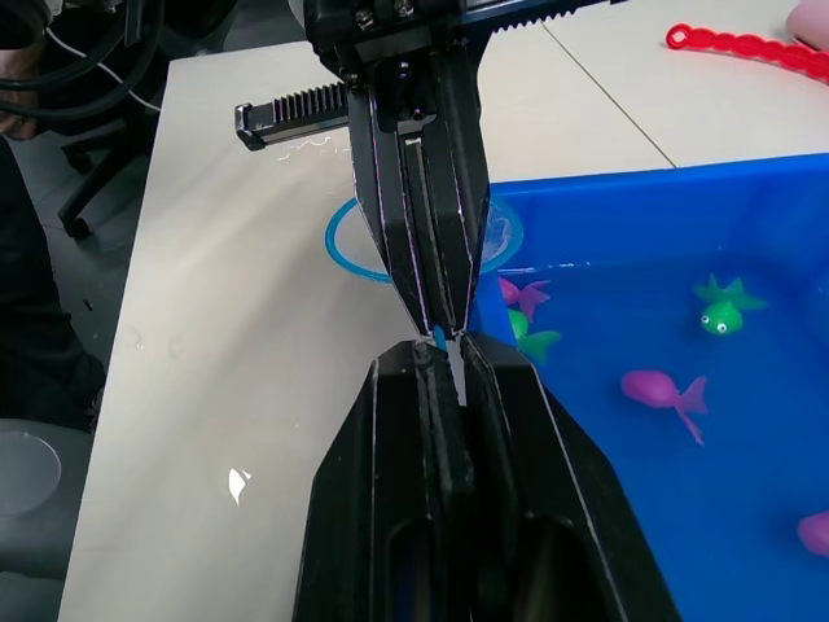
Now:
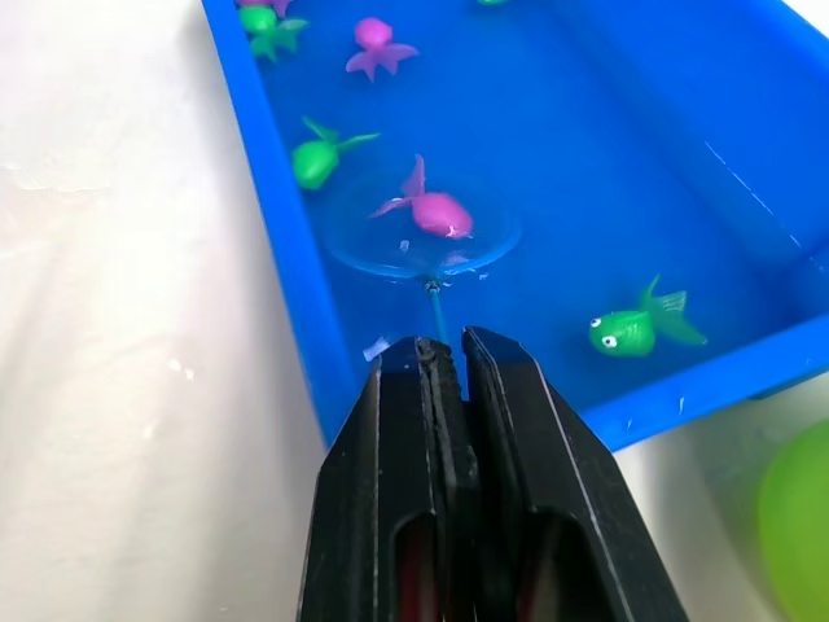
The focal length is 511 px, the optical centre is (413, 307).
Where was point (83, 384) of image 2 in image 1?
out of view
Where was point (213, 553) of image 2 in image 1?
out of view
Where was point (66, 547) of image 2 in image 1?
out of view
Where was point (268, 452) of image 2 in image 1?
out of view
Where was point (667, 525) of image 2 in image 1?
out of view
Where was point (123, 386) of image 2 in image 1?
out of view
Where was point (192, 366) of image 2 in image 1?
out of view
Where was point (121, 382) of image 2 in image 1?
out of view
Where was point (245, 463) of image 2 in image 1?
out of view
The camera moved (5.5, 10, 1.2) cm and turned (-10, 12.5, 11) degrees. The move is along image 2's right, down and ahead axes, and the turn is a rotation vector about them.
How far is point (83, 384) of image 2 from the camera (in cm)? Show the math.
Match in image 1: out of view, so can't triangulate
Depth ≈ 19.2 cm
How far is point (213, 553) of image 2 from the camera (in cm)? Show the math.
Match in image 1: out of view, so can't triangulate
Depth ≈ 16.1 cm
